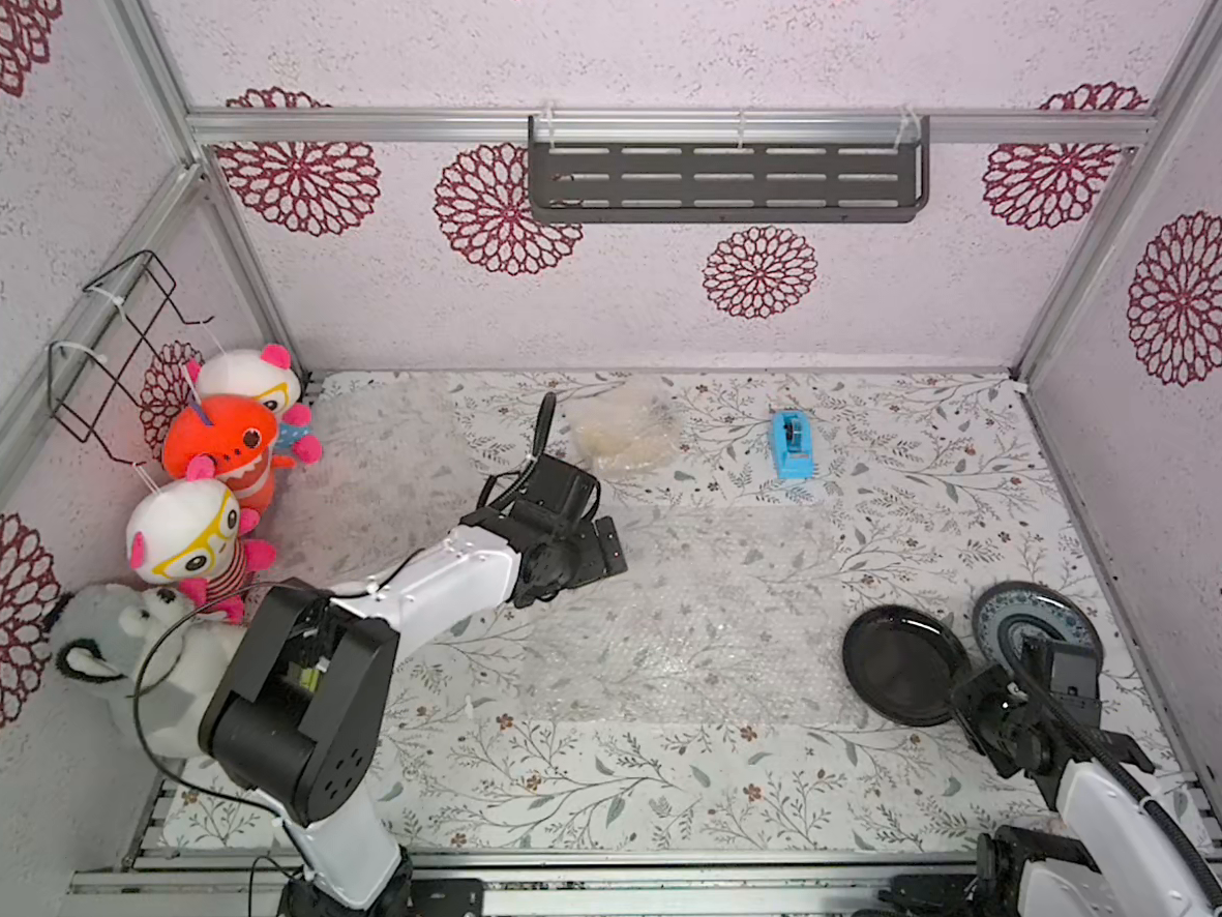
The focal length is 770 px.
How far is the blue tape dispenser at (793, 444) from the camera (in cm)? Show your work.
Real size: about 11.0 cm
Endpoints: (793, 407), (793, 482)
Size in the image = 482 - 407 = 75 px
Distance = focal length * real size / size in the image = 770 * 11.0 / 75 = 112.9 cm
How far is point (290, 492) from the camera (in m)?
1.098
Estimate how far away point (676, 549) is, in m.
1.030
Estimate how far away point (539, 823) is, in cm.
81.9
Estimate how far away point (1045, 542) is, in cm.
104.4
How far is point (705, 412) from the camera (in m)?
1.192
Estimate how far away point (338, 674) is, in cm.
47.2
